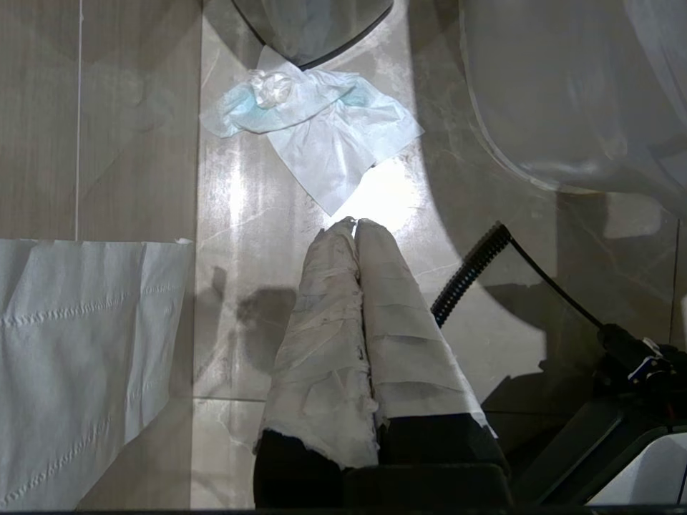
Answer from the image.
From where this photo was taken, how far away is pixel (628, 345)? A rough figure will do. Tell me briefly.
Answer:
The depth is 48 cm.
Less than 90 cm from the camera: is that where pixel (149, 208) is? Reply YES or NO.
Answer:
YES.
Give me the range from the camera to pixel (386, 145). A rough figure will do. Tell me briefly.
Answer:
Around 60 cm.
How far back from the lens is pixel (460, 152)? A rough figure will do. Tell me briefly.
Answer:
Its depth is about 61 cm.
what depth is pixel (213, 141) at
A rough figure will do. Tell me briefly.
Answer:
That's 60 cm.
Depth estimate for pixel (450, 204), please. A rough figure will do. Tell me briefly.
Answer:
61 cm from the camera.
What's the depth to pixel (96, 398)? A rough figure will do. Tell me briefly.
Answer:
The depth is 18 cm.
